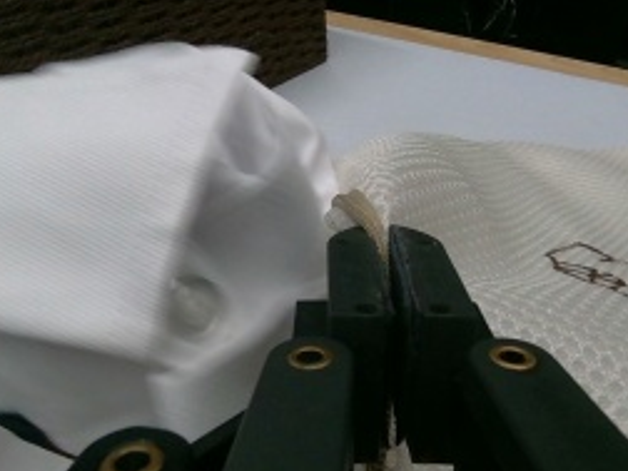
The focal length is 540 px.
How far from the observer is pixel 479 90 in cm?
40.3

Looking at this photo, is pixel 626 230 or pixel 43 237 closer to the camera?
pixel 43 237

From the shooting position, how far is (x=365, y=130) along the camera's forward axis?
0.372 m

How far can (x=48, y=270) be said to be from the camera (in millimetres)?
98

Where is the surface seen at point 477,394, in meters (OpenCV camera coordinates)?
(0.020, 0.020, 0.066)

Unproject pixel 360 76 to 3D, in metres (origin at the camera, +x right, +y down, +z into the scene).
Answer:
(0.038, -0.129, 0.442)

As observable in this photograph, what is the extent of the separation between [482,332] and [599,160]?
25.5 cm

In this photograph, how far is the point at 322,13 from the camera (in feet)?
1.448

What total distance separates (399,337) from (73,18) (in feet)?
0.985

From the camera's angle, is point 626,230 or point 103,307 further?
point 626,230

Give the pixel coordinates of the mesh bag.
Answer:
[604, 240]

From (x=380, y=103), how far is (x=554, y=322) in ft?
0.816

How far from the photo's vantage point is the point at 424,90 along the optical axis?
41.1cm

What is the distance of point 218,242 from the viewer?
0.387ft

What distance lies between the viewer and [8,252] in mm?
99

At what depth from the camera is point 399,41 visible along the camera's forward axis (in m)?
0.494

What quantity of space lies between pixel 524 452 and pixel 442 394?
24 mm

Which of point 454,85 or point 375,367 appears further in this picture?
point 454,85
